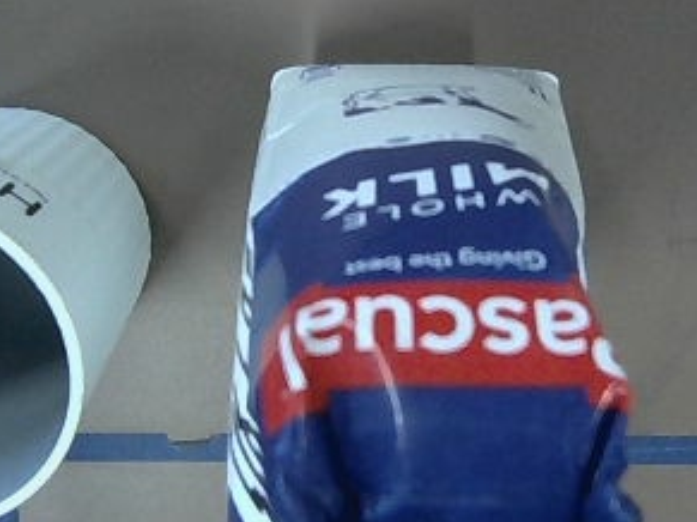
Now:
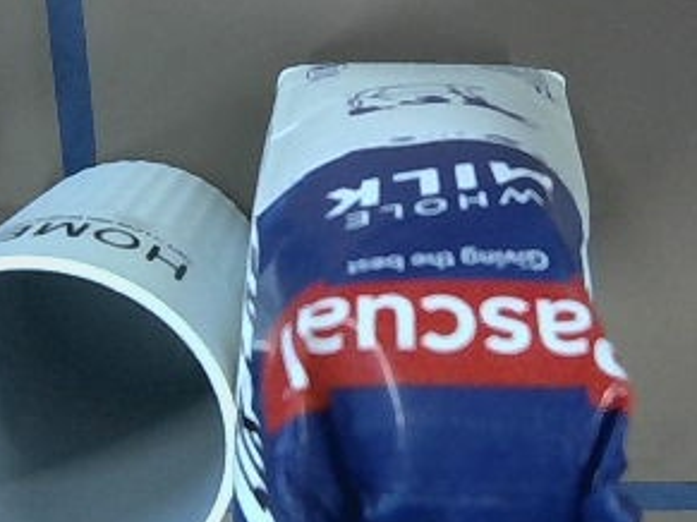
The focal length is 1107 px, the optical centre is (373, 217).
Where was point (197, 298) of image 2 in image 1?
[50, 235]
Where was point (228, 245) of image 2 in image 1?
[97, 190]
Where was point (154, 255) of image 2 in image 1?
[7, 191]
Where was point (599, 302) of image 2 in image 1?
hidden
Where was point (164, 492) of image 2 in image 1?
[26, 430]
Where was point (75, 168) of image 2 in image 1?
out of view
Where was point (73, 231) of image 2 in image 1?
out of view
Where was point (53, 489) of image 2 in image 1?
out of view
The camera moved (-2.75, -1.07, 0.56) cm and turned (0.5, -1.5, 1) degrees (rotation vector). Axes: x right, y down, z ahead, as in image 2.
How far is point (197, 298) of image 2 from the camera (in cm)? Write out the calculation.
Match in image 1: (50, 235)
Lens distortion: small
Without the rotation = (50, 235) rotated by (-0.5, 1.5, -1) degrees = (82, 250)
Shift in x = 82 − 197 = -115 px
Pixels from centre = 82 − 373 = -291 px
Depth = (focal length × move right − pixels from centre × move ahead) / shift = (1107 × (-2.75) − (-291) × 0.56) / (-115) = (-3044.25 − (-162.96)) / (-115) = -2881.29 / (-115) = 25.1 cm
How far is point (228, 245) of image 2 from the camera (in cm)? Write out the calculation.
Match in image 1: (97, 190)
Lens distortion: small
Without the rotation = (97, 190) rotated by (-0.5, 1.5, -1) degrees = (127, 204)
Shift in x = 127 − 228 = -101 px
Pixels from centre = 127 − 373 = -246 px
Depth = (focal length × move right − pixels from centre × move ahead) / shift = (1107 × (-2.75) − (-246) × 0.56) / (-101) = (-3044.25 − (-137.76)) / (-101) = -2906.49 / (-101) = 28.8 cm
